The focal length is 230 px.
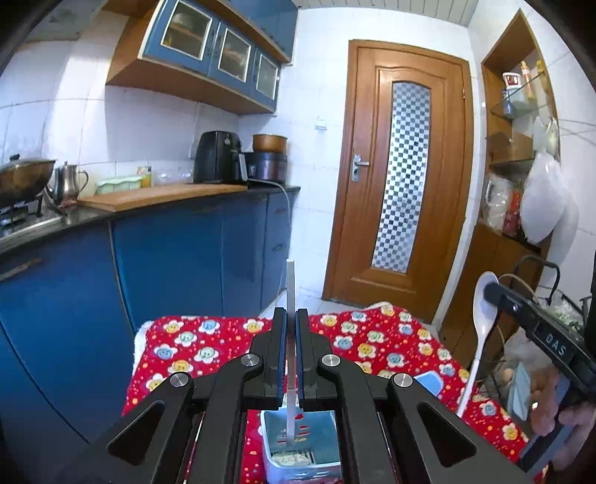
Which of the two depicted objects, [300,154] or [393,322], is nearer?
[393,322]

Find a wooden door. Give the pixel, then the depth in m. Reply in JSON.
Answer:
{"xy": [402, 178], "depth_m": 1.269}

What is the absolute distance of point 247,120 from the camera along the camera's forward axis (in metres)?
1.492

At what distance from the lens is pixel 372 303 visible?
1561mm

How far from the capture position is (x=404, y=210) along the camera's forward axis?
132.2cm

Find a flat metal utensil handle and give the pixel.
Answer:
(290, 286)

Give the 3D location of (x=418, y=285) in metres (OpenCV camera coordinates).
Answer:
(0.857, 0.205, 1.405)

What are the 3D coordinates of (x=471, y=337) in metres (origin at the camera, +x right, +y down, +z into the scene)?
(0.906, 0.417, 0.854)

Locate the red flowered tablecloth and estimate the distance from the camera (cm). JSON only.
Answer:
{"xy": [208, 346], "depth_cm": 36.1}

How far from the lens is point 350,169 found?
1.362m

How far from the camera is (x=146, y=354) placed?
0.302 m

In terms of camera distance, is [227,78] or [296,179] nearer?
[227,78]

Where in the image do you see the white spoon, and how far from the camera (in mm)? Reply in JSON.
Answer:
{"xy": [482, 320], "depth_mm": 148}

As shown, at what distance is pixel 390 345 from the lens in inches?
15.71

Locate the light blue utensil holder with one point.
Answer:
(298, 439)

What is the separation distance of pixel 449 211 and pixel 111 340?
1.744 meters

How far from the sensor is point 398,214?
52.88 inches

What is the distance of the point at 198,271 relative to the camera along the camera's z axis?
2.615 ft

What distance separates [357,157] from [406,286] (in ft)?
3.016

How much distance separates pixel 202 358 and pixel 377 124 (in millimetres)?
1492

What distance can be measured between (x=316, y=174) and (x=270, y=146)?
36.0 centimetres

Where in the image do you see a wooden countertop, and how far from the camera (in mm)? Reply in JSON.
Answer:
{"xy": [160, 197], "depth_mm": 538}

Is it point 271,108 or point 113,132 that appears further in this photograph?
point 271,108
